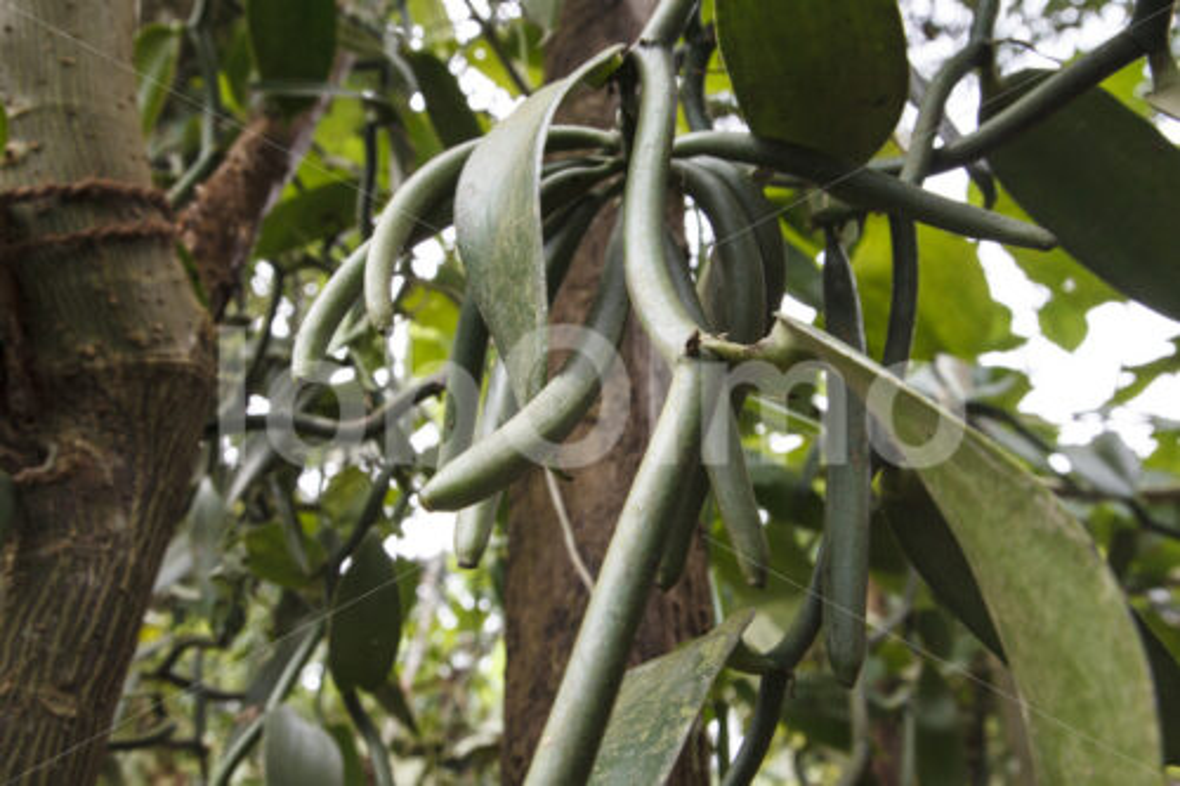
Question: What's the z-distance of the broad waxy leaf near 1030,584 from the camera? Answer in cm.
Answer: Roughly 36.4 centimetres from the viewpoint.

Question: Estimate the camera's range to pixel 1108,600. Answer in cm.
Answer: Somewhere near 35.3 centimetres.

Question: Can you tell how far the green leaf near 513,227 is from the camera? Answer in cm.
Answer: Close to 45.8 centimetres.

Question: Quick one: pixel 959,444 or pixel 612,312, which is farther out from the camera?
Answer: The farther one is pixel 612,312.

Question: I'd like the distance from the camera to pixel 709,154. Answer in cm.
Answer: 58.2 centimetres or so.

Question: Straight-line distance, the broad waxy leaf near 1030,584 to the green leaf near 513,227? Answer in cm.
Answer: Around 18.4 centimetres, point to point.

